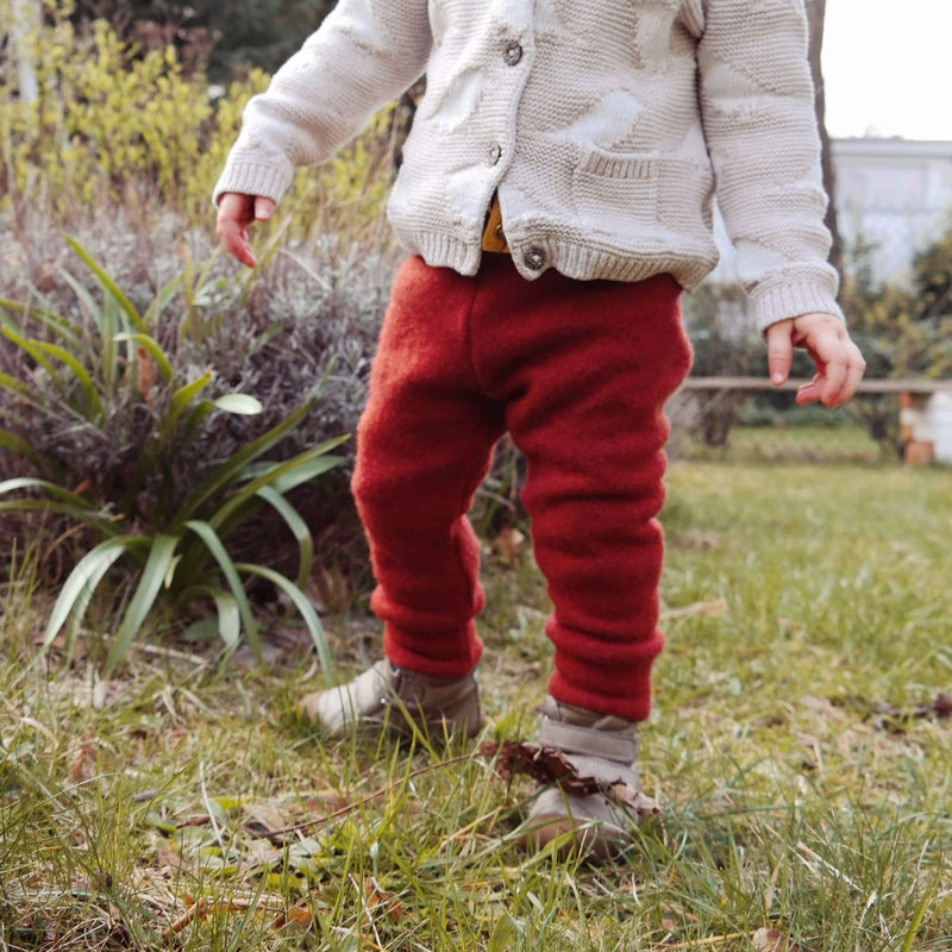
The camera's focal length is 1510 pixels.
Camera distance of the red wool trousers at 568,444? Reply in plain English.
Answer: Approximately 106.9 cm.
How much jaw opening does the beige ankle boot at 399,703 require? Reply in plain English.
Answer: 5.3 cm wide.
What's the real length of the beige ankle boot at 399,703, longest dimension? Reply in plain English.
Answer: 14.3 cm end to end.
